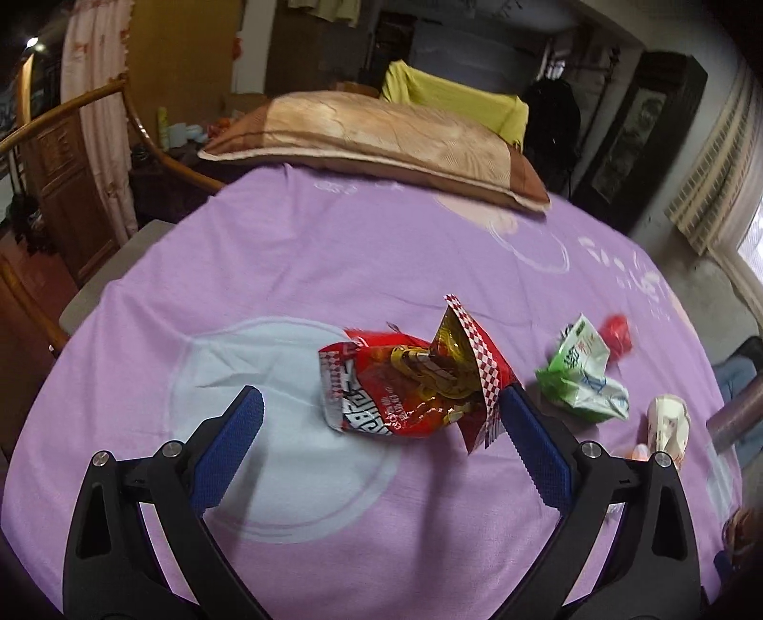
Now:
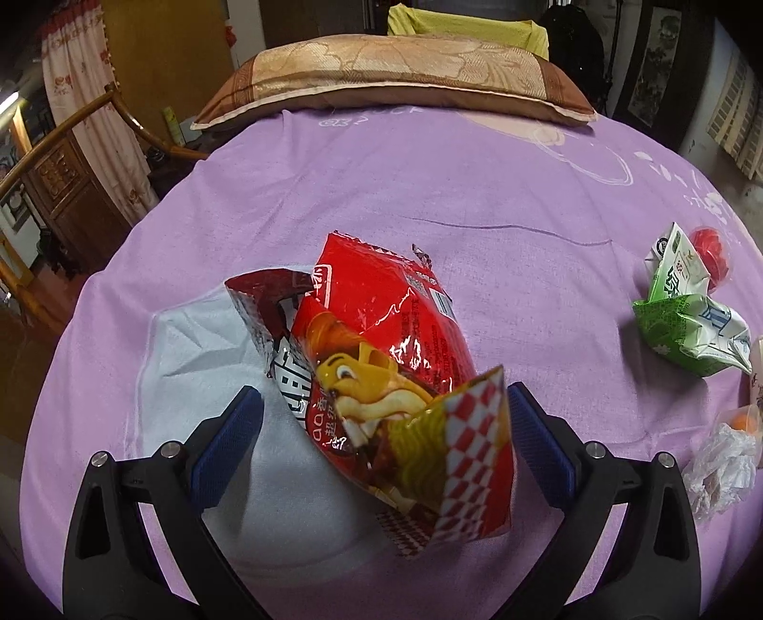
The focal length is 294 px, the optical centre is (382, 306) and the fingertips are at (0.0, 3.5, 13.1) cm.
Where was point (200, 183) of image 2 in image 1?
[217, 224]
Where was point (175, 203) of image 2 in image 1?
[193, 236]
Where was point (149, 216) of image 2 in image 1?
[168, 239]
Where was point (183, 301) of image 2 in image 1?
[211, 330]
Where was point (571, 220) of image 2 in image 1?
[503, 305]
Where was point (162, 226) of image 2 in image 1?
[182, 255]
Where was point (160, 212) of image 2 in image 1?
[179, 241]
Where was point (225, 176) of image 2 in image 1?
[238, 223]
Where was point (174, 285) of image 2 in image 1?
[200, 314]
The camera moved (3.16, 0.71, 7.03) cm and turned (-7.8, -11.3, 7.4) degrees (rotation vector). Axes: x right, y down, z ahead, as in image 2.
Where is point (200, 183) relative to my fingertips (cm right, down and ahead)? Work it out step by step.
Same point in image 1: (217, 224)
Lens distortion: too large to triangulate
Estimated depth ≈ 21.0 cm
Right of the camera ≈ -16.3 cm
Down from the camera ≈ -11.0 cm
Offset = (right, down, depth) − fingertips = (-16.3, -11.0, 21.0) − (0.0, 3.5, 13.1) = (-16.3, -14.5, 7.9) cm
Between the fingers? no
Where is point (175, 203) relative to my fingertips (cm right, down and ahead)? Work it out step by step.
Same point in image 1: (193, 236)
Lens distortion: too large to triangulate
Estimated depth ≈ 19.7 cm
Right of the camera ≈ -18.0 cm
Down from the camera ≈ -9.0 cm
Offset = (right, down, depth) − fingertips = (-18.0, -9.0, 19.7) − (0.0, 3.5, 13.1) = (-18.0, -12.5, 6.6) cm
Between the fingers? no
